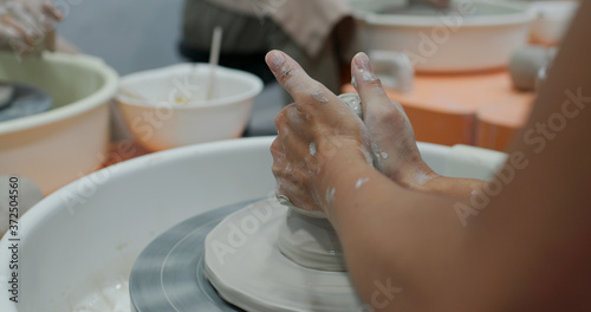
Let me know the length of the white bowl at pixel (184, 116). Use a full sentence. The physical length of the white bowl at pixel (184, 116) comes to roughly 18.5 cm.
